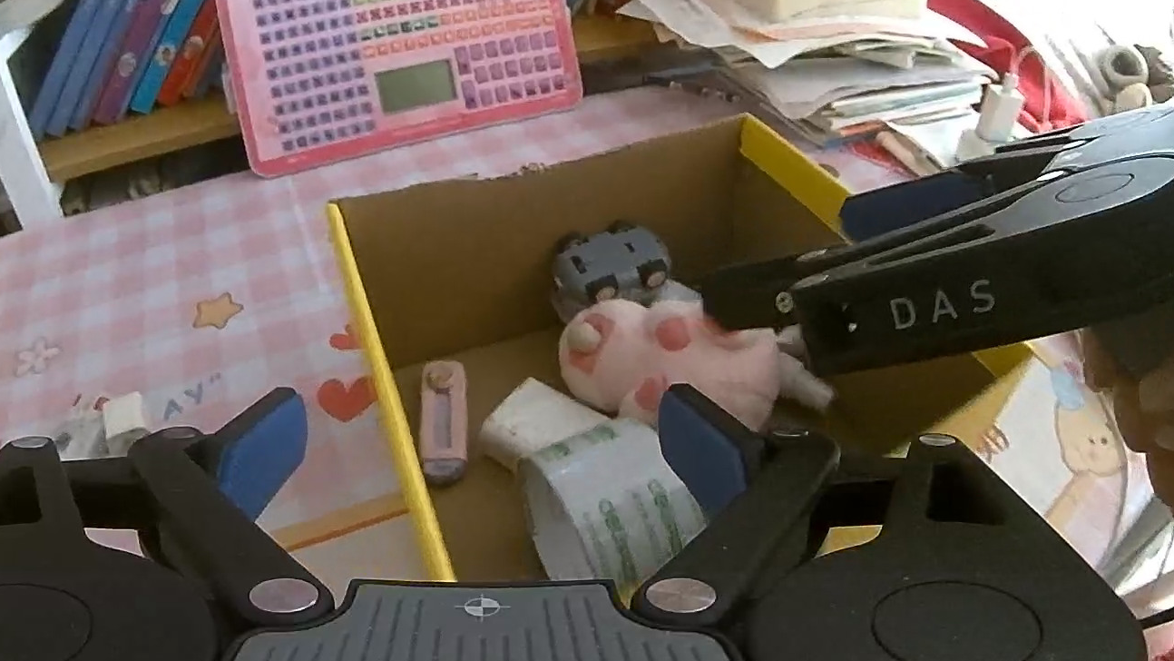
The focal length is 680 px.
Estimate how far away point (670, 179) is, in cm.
36.4
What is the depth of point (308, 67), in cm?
55.7
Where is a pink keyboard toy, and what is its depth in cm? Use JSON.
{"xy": [393, 34], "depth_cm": 57.6}
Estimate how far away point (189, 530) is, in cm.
6.9
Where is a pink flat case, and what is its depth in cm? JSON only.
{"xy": [443, 425], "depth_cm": 32.8}
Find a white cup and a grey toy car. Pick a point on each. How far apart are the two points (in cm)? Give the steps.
White cup: at (533, 420), depth: about 31.1 cm
Grey toy car: at (611, 266), depth: about 34.6 cm
Offset across the image: about 8.3 cm
Depth offset = 34.6 - 31.1 = 3.5 cm
Straight-line distance = sqrt(offset across the image^2 + depth offset^2) = sqrt(8.3^2 + 3.5^2) = 9.0 cm
